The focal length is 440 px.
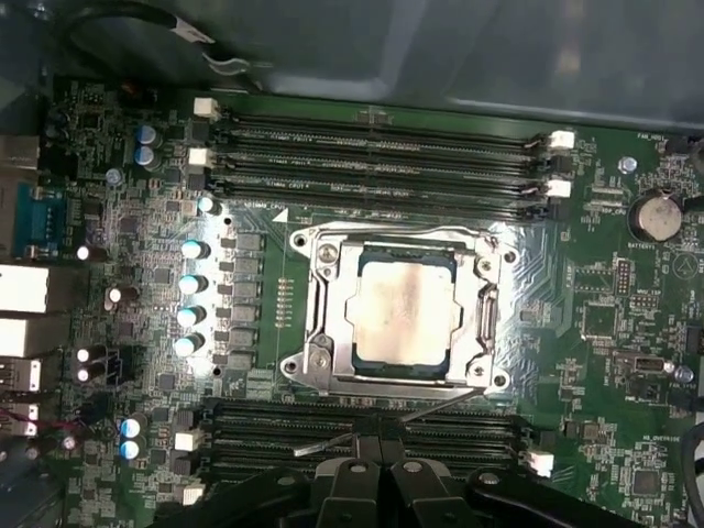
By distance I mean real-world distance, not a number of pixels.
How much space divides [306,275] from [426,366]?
68mm

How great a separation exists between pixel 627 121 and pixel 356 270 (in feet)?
0.464

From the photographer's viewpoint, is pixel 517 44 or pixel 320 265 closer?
pixel 517 44

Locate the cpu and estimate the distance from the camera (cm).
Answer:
(402, 319), 19.0 cm

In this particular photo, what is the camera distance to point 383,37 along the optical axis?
0.484ft

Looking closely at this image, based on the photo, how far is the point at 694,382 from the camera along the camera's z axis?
0.670ft

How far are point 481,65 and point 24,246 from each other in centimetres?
19.7

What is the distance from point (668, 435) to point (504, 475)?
0.149 meters

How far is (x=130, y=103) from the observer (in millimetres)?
191

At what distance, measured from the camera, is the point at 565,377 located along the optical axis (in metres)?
0.202

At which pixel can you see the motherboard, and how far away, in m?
(594, 331), 0.202 m

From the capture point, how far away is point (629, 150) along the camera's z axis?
20.2 cm

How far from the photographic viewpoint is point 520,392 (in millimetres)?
201

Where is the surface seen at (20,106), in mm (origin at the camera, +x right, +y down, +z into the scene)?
(-134, -66, 173)

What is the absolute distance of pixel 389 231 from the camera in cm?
19.5

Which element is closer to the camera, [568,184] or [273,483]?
[273,483]

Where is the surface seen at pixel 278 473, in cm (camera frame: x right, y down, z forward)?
(-1.8, 4.9, 10.5)

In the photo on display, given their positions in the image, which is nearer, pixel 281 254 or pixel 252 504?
pixel 252 504

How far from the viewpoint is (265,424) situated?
192 millimetres
